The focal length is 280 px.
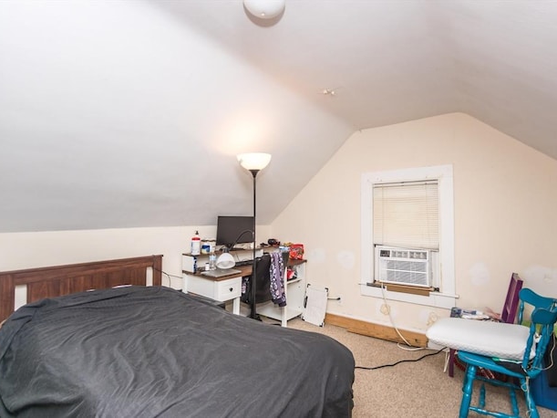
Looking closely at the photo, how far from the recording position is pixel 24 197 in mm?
1957

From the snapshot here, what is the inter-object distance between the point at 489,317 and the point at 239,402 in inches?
100

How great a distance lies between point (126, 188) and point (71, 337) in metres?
1.19

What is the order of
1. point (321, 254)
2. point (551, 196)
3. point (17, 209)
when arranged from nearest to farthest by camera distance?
point (17, 209), point (551, 196), point (321, 254)

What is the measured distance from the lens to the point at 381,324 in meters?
3.31

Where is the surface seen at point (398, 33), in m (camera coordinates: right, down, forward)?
(0.69, -1.00, 1.61)

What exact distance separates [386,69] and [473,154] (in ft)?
4.97

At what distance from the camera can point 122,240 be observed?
2681mm

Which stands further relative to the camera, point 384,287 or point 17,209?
point 384,287

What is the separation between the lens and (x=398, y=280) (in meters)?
3.27

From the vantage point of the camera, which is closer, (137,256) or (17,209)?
(17,209)

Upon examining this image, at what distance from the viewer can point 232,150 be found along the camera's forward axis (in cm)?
266

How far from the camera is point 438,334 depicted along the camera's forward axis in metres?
1.86

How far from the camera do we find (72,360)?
136cm

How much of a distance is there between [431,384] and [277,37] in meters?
2.87

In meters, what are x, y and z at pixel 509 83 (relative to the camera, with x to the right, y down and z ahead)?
(1.37, -0.74, 1.67)

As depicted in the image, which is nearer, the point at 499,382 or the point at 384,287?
the point at 499,382

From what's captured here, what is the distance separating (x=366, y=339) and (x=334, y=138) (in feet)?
7.82

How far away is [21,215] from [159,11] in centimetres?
173

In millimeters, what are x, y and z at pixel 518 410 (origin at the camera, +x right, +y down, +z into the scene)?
(1685, 1413, 1981)

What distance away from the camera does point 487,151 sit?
2793 millimetres

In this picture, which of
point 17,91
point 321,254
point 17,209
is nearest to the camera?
point 17,91

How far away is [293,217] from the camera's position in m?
4.07
